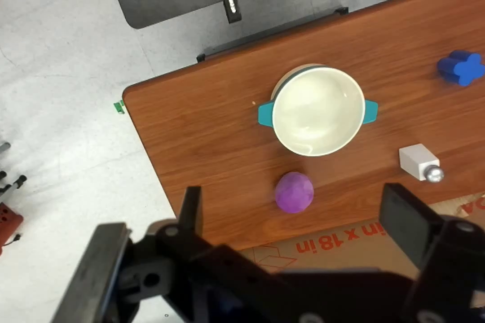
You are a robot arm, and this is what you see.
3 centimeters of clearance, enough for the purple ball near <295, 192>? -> no
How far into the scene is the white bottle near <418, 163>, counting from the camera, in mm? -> 471
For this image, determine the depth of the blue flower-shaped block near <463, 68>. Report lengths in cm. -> 44.2
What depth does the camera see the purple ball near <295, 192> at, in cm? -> 53.3
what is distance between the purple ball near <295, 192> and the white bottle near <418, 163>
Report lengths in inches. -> 7.2
